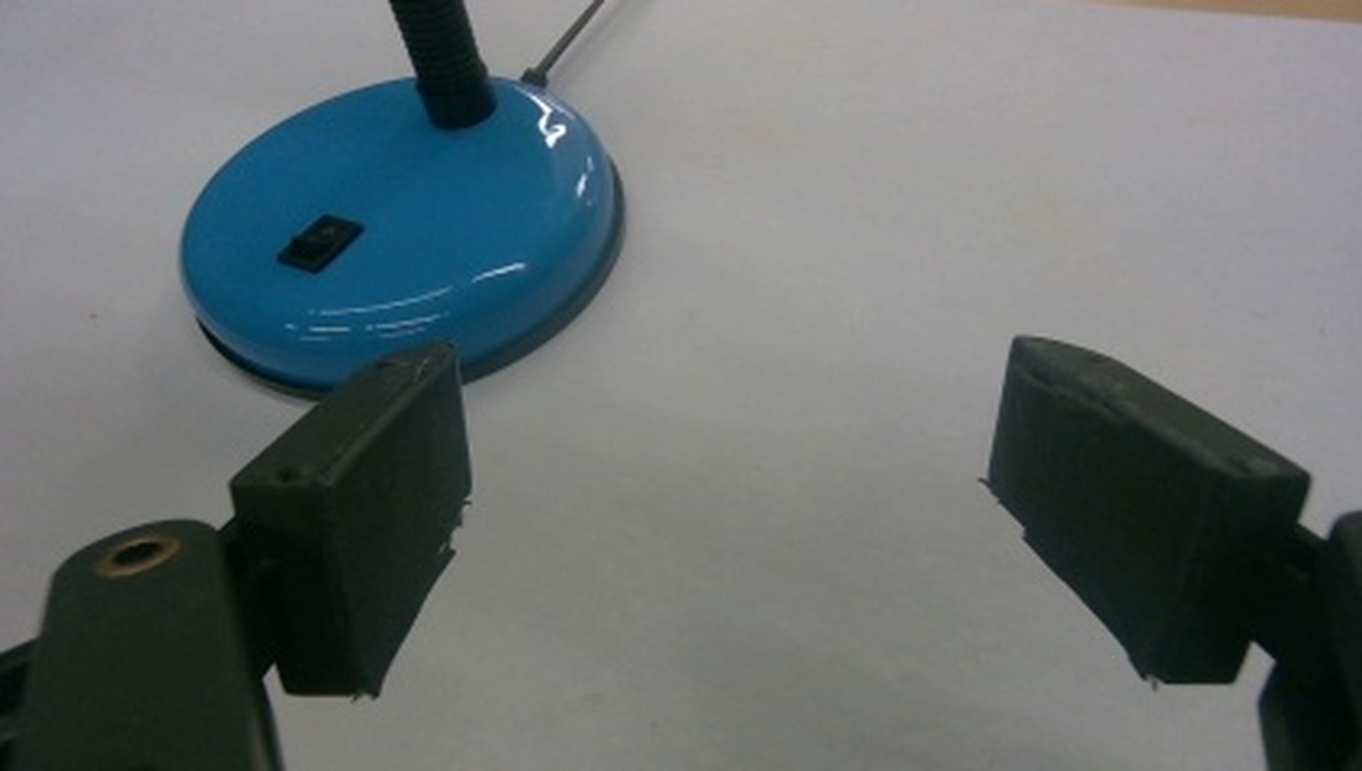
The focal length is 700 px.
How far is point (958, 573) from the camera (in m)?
0.16
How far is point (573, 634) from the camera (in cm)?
15.5
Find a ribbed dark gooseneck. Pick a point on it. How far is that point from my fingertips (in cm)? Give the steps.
Where the fingertips would meet: at (735, 425), depth ≈ 11.2 cm
Ribbed dark gooseneck: at (441, 97), depth ≈ 23.0 cm
Ahead = object depth - fingertip depth = 23.0 - 11.2 = 11.8 cm
Right of the fingertips ≈ -8.8 cm
Down from the fingertips ≈ -10.1 cm
Distance = sqrt(ahead^2 + right^2 + down^2) = sqrt(11.8^2 + (-8.8)^2 + (-10.1)^2) = 17.9 cm
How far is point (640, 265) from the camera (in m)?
0.23
